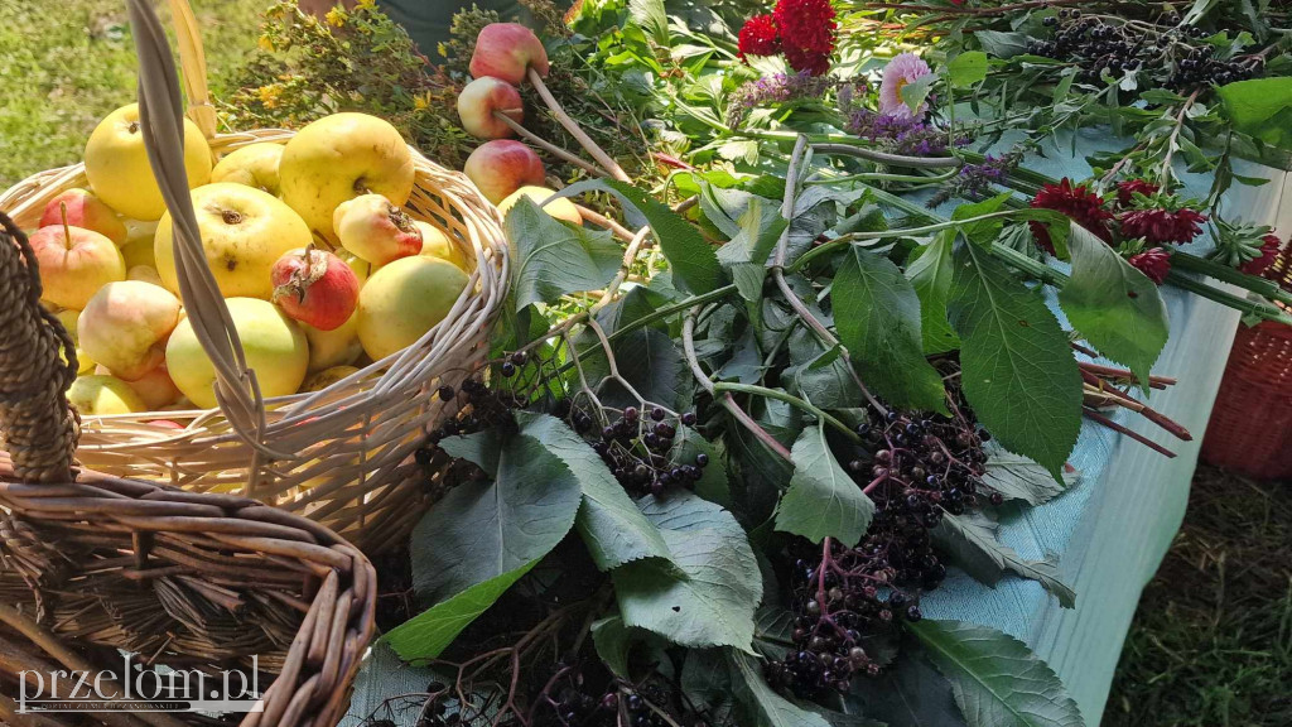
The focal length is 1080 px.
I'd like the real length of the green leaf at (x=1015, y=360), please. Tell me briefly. It's 0.120 metres long.
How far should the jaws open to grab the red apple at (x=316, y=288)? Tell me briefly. Somewhere near 0.049 metres.
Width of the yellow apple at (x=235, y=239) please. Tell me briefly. Probably around 0.088 metres.
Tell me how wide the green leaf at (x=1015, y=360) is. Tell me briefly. Around 0.054 metres, I'd say.
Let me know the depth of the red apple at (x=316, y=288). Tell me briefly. That's 0.571 metres.
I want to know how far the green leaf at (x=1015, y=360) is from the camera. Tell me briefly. Its depth is about 0.519 metres.
